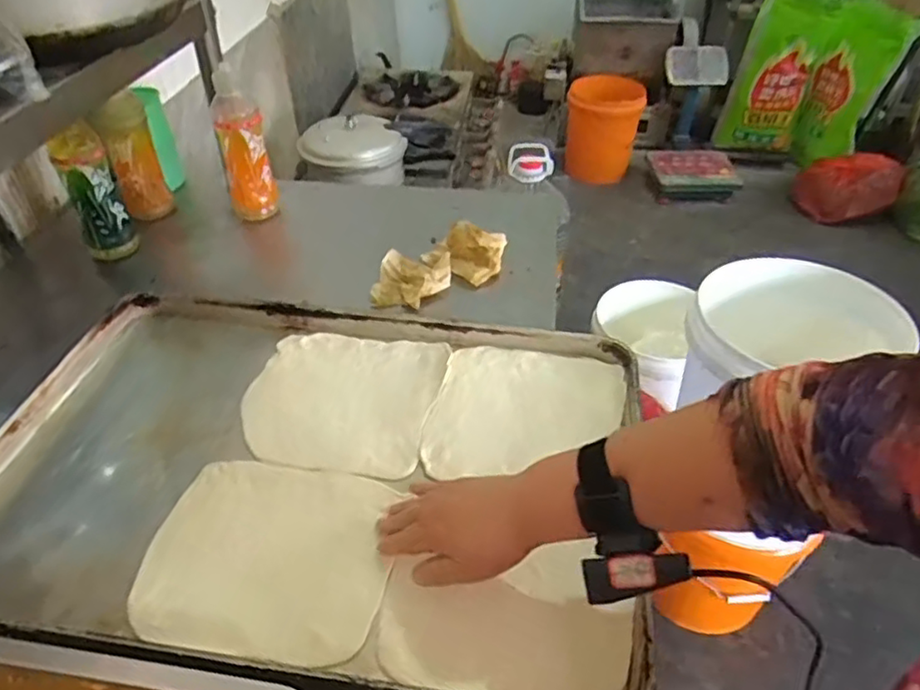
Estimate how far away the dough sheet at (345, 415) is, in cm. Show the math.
Opposite edges: (241, 402), (432, 402)
Actual size ≈ 20.0 cm
Size in the image = 432 − 241 = 191 px
Focal length ≈ 660 px
Depth = focal length × actual size ÷ size in the image = 660 × 20.0 ÷ 191 = 69.1 cm
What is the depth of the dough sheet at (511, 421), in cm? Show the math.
Opposite edges: (427, 415), (623, 415)
Actual size ≈ 19.9 cm
Size in the image = 623 − 427 = 196 px
Depth = focal length × actual size ÷ size in the image = 660 × 19.9 ÷ 196 = 67.0 cm
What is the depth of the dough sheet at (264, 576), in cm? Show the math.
Opposite edges: (150, 543), (387, 582)
Actual size ≈ 19.9 cm
Size in the image = √((387 − 150)² + (582 − 543)²) = 240 px
Depth = focal length × actual size ÷ size in the image = 660 × 19.9 ÷ 240 = 54.7 cm
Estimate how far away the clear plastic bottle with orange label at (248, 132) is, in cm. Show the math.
Opposite edges: (224, 62), (260, 221)
Actual size ≈ 24.8 cm
Size in the image = √((260 − 224)² + (221 − 62)²) = 163 px
Depth = focal length × actual size ÷ size in the image = 660 × 24.8 ÷ 163 = 100.4 cm
